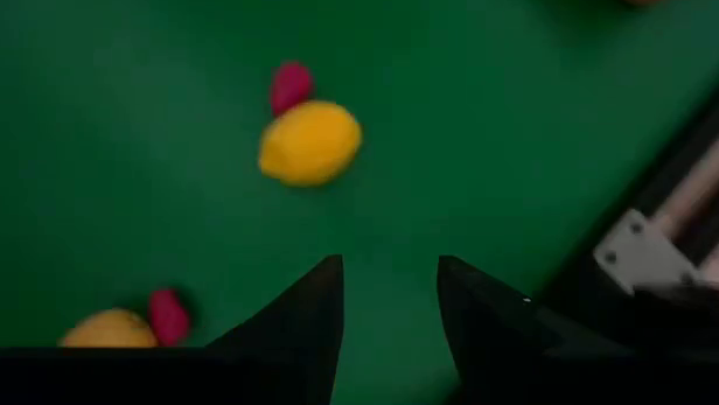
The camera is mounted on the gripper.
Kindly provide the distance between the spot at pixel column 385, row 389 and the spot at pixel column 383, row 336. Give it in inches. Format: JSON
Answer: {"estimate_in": 1.5}
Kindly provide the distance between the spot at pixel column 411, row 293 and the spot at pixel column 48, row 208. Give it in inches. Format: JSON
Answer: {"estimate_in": 10.6}
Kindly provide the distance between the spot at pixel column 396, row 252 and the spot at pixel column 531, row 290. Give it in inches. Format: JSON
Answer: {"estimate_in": 4.3}
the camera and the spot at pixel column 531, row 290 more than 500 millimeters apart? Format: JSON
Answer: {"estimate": false}
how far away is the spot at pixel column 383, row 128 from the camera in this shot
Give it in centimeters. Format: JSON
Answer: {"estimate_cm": 28.8}
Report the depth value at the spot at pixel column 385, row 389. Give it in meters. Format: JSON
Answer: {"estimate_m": 0.281}
